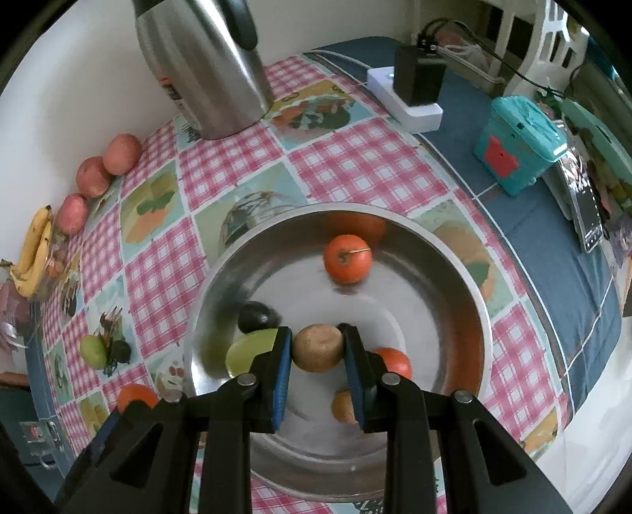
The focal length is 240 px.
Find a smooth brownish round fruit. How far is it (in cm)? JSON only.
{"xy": [318, 348], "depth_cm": 10.1}
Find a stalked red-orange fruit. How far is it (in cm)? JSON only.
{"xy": [348, 259], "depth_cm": 16.7}
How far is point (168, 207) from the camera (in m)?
0.245
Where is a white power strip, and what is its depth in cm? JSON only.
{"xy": [421, 118], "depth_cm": 20.2}
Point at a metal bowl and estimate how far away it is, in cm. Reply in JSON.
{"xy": [470, 316], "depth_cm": 14.6}
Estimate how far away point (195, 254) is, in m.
0.222
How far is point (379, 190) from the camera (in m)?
0.209
